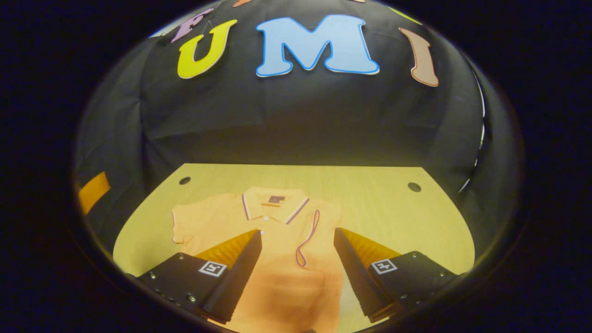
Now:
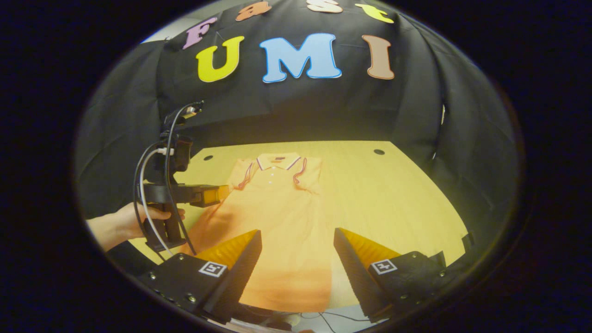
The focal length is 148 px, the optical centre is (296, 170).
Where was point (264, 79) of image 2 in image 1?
[259, 72]
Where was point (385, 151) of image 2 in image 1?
[421, 186]
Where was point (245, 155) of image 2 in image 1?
[230, 182]
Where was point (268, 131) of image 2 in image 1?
[264, 149]
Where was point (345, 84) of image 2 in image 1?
[383, 86]
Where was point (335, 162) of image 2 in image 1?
[361, 209]
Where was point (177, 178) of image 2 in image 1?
[147, 205]
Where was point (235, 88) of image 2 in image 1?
[218, 85]
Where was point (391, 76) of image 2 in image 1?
[436, 82]
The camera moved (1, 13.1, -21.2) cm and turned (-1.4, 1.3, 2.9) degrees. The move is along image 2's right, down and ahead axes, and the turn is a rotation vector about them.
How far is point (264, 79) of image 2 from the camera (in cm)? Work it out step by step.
In image 1: (259, 72)
Lens distortion: too large to triangulate
Depth ≈ 53.0 cm
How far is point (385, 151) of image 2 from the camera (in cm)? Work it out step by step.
In image 1: (421, 186)
Lens distortion: too large to triangulate
Depth ≈ 59.7 cm
